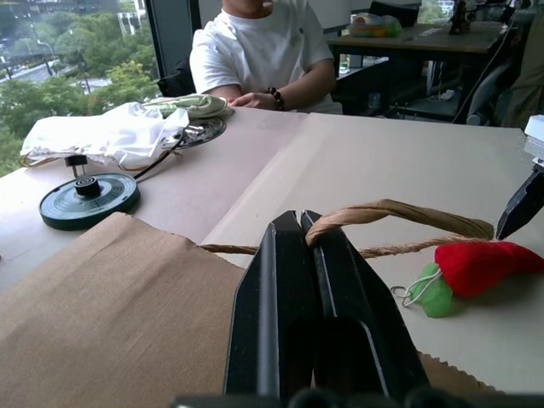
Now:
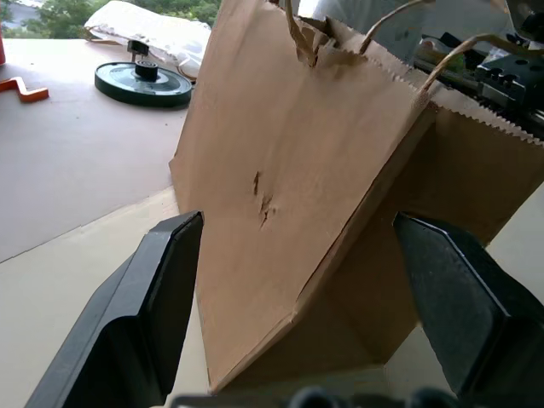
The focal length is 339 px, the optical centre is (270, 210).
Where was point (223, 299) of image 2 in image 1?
out of view
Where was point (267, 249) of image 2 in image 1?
out of view
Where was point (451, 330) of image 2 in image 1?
on the gripper
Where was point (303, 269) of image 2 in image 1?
out of view
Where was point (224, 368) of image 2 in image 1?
out of view
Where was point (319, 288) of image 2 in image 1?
out of view
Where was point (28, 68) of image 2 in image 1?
out of view
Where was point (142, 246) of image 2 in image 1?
on the gripper
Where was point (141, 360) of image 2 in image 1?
on the gripper
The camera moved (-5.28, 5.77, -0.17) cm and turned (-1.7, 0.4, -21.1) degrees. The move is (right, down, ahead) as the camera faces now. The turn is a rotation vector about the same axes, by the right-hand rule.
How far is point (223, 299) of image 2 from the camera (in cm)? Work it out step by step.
Same point in image 1: out of view, so can't triangulate
Depth ~ 16.1 cm
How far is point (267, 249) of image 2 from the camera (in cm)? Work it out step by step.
Same point in image 1: out of view, so can't triangulate
Depth ~ 13.7 cm
